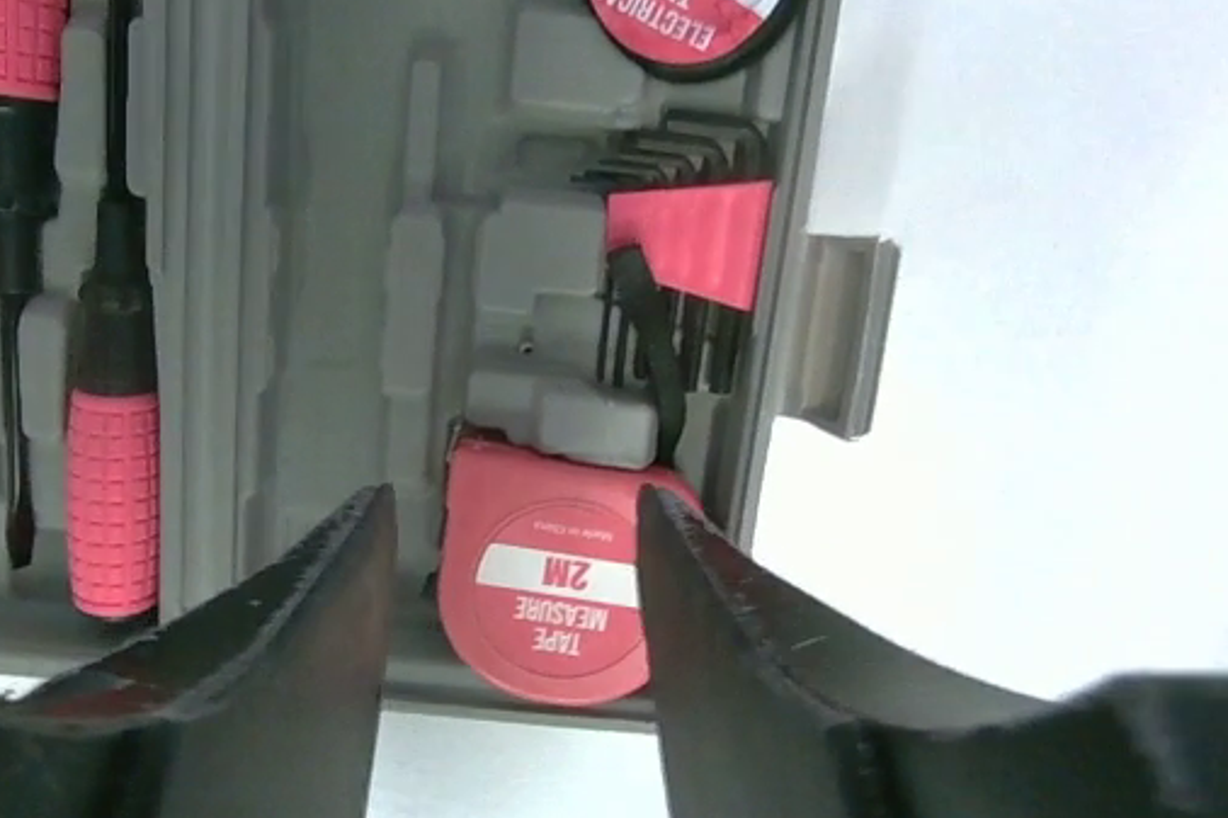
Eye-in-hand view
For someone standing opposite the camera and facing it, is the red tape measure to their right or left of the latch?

Right

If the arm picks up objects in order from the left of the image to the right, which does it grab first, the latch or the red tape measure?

The red tape measure

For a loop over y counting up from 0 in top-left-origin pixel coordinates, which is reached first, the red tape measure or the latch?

The latch

